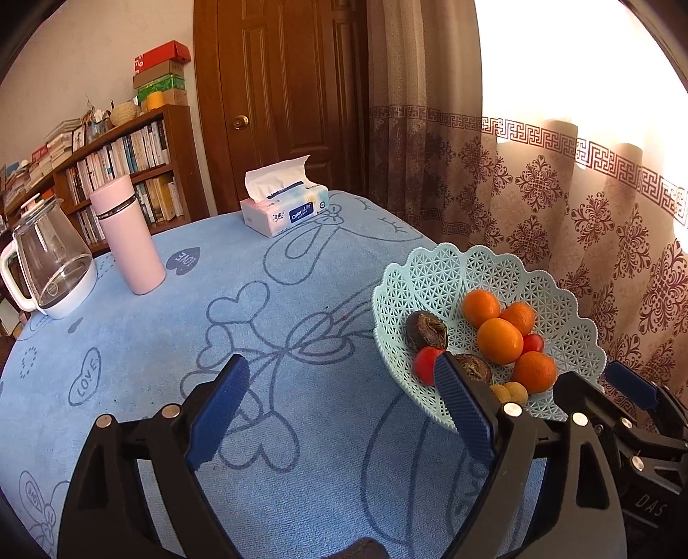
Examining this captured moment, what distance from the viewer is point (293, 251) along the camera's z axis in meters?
0.348

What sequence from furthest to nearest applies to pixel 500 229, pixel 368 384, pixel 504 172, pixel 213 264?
1. pixel 500 229
2. pixel 504 172
3. pixel 213 264
4. pixel 368 384

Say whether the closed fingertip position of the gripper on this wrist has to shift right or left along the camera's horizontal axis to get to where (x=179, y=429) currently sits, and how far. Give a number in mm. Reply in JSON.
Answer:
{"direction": "left", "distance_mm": 46}

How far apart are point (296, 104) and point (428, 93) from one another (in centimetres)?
62.3

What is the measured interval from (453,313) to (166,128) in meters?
1.162

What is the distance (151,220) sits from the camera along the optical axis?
3.282ft

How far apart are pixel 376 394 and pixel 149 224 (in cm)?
131.4

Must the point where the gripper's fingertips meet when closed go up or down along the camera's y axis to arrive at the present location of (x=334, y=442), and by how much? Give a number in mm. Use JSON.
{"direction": "down", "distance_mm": 75}

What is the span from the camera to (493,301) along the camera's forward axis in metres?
0.215

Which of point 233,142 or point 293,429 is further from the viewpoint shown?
point 233,142

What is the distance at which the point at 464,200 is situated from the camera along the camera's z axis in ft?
2.702

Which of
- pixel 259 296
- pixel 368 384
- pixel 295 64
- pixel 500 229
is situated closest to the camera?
pixel 368 384

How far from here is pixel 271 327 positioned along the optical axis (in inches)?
9.73

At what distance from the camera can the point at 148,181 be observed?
2.901 feet

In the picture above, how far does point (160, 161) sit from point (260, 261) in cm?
99.9

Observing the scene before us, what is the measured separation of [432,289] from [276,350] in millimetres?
159

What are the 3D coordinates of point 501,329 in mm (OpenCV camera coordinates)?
(131, 37, 185)

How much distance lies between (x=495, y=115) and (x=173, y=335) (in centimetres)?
79.6

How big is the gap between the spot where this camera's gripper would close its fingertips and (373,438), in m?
0.082

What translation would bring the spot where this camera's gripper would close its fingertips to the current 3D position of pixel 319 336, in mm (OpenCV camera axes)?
(-20, 13, 107)

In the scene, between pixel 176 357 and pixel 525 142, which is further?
pixel 525 142

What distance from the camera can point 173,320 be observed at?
254 mm

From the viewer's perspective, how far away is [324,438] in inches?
6.37

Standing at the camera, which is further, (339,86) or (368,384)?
(339,86)

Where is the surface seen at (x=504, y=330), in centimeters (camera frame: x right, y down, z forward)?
(13.3, 3.8, 18.3)

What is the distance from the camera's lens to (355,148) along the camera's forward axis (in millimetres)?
1162

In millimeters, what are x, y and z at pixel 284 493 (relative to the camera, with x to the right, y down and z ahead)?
(-37, 136, 128)
